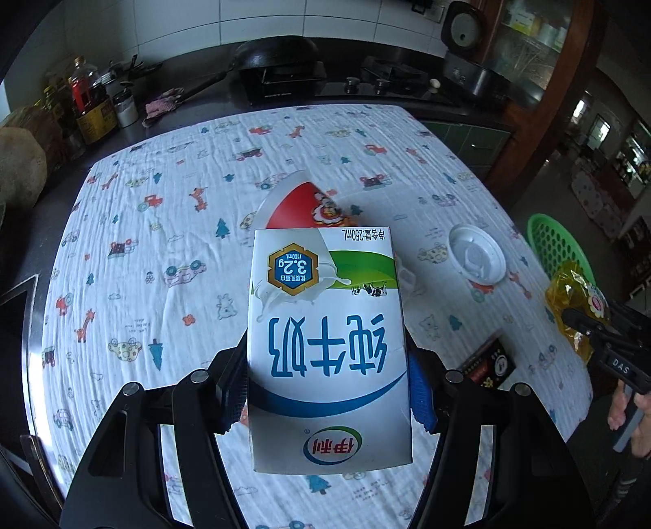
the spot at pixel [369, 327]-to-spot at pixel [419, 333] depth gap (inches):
5.3
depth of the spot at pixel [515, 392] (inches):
2.4
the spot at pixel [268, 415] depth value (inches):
3.5
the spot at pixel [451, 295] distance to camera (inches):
10.5
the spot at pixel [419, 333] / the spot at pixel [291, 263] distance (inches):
7.2
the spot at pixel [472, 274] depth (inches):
11.0
